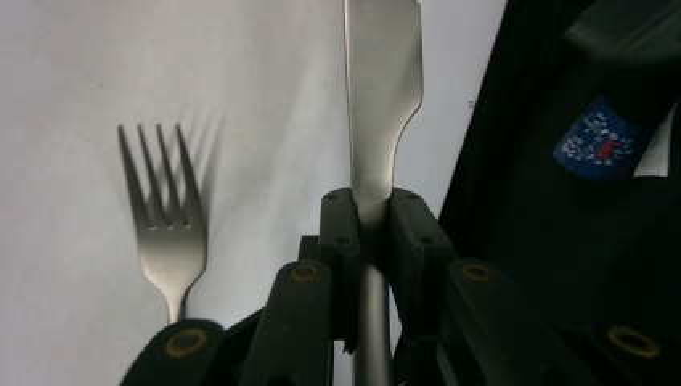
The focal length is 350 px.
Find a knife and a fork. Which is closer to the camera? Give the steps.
Knife: pixel (384, 58), depth ≈ 8.1 cm
Fork: pixel (171, 232), depth ≈ 12.9 cm
Comparison: 8.1 < 12.9
Answer: knife
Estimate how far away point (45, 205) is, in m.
0.120
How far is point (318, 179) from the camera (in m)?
0.143
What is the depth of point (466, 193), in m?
0.175
